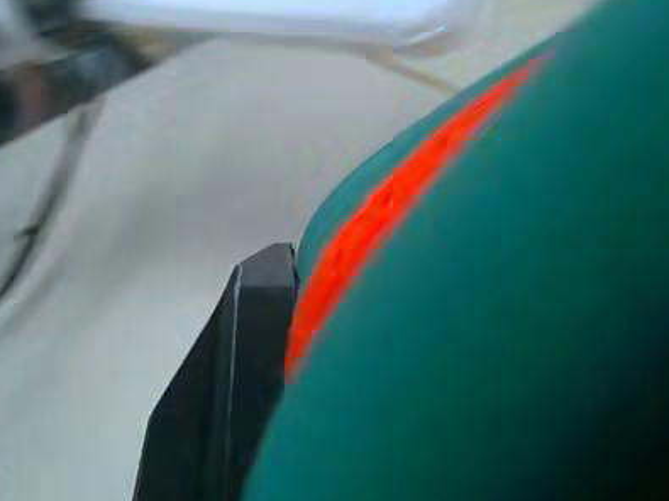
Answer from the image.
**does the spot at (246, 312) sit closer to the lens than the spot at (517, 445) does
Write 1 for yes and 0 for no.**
0

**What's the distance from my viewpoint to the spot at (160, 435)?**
7.0 cm, roughly.

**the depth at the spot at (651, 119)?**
Close to 5.4 cm.

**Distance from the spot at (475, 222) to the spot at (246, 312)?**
About 3.1 cm apart.

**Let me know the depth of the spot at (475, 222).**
It's 6.0 cm away.

